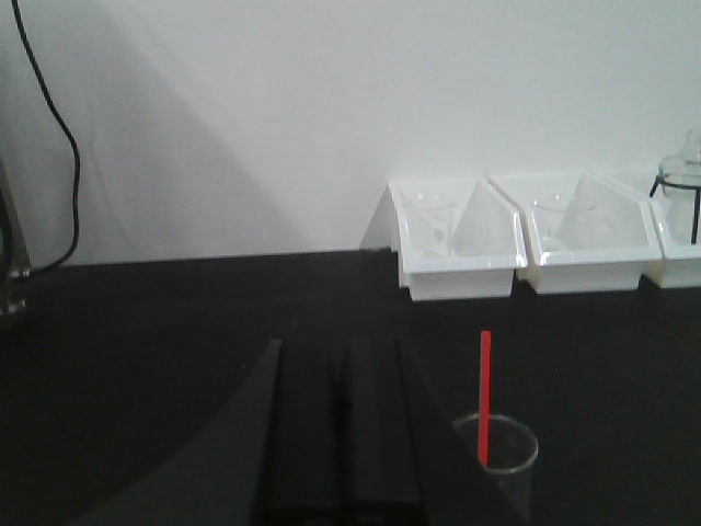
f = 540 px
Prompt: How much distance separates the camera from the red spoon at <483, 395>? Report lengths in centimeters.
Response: ~39.4 cm.

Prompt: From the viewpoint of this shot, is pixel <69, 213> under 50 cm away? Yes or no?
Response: No.

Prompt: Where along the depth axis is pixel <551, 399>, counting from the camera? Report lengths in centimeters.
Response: ~51.0 cm.

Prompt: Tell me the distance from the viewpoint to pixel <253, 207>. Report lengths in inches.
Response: ~34.6 in.

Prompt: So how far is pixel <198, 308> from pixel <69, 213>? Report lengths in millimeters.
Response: ~316 mm.

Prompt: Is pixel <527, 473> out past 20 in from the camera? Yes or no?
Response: No.

